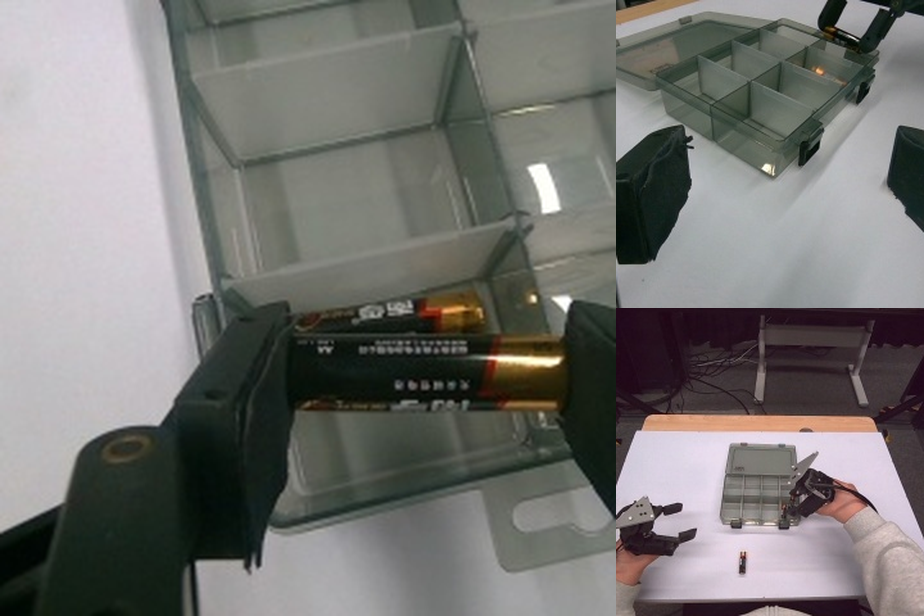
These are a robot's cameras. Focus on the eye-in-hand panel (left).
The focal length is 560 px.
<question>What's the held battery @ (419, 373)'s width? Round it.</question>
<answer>1cm</answer>
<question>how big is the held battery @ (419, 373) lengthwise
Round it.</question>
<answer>4cm</answer>
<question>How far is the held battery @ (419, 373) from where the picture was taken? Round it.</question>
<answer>8cm</answer>
